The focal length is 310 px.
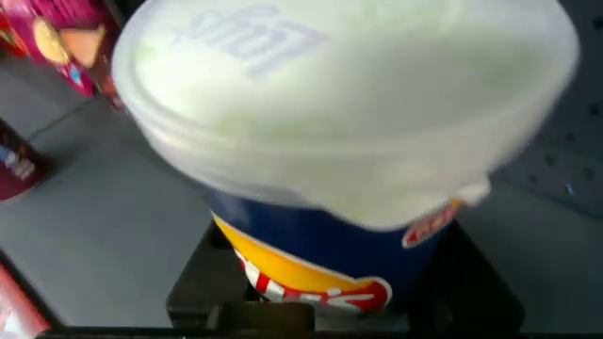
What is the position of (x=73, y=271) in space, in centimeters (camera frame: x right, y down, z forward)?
(-18.7, 8.1, 25.1)

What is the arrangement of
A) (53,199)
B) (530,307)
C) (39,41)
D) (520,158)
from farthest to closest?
1. (39,41)
2. (53,199)
3. (520,158)
4. (530,307)

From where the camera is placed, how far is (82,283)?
0.801 feet

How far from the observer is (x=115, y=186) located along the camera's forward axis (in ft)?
1.004

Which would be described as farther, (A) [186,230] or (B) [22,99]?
(B) [22,99]

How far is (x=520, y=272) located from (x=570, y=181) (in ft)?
0.268

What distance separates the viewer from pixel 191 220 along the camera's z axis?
0.276 metres

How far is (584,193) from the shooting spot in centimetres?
23.7

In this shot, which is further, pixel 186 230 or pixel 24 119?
pixel 24 119

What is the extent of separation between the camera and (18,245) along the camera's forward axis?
0.270 metres

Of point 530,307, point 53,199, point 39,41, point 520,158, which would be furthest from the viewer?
point 39,41

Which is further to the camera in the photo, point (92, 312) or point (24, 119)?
point (24, 119)

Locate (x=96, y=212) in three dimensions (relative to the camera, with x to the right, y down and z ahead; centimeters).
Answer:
(-19.3, 3.8, 28.8)

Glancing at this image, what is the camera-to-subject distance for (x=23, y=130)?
37.7cm

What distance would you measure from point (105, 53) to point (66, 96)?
0.538 feet

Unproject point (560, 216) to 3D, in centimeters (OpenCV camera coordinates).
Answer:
(20.3, 3.5, 24.9)

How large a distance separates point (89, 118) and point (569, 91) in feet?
1.535

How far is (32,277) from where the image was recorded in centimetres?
25.0

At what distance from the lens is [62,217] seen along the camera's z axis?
0.941 feet

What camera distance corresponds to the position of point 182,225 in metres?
0.273

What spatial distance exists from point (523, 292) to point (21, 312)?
36.7 centimetres

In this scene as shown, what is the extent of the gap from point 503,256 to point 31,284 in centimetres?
36.6

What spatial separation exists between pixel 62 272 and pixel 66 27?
22.0cm
